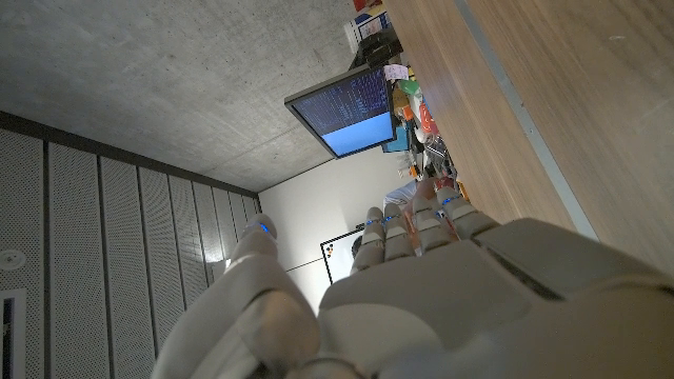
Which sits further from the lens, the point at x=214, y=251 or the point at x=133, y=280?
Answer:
the point at x=214, y=251
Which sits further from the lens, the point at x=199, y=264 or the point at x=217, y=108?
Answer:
the point at x=199, y=264
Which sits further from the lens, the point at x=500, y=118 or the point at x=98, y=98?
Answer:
the point at x=98, y=98
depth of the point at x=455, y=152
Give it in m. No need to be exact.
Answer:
0.5 m
